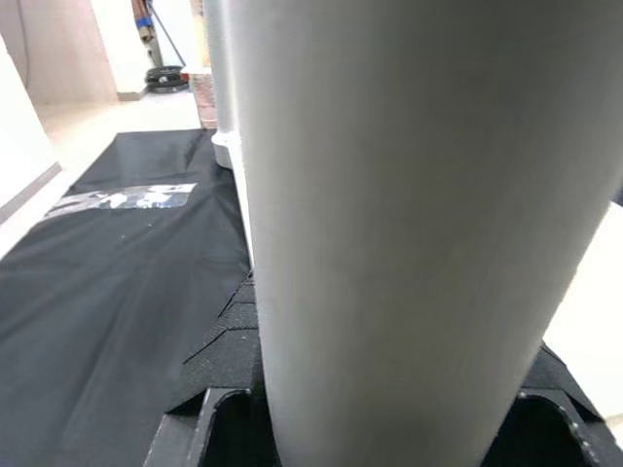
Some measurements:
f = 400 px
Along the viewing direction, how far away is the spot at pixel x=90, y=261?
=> Approx. 369 millimeters
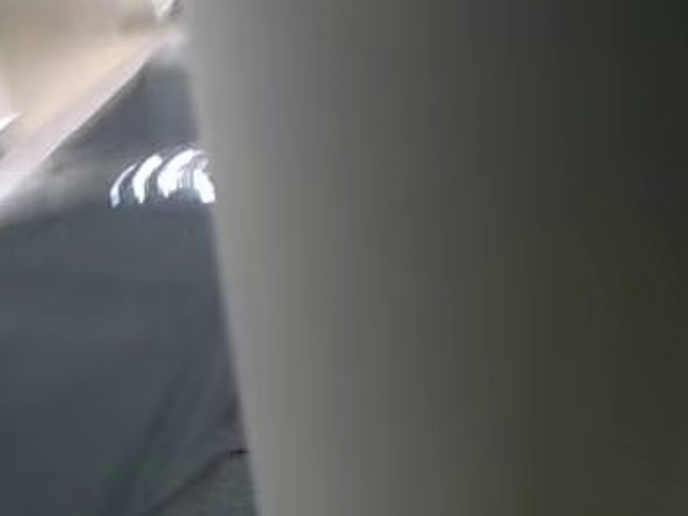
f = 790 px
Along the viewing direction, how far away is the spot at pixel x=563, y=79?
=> Approx. 35 millimeters
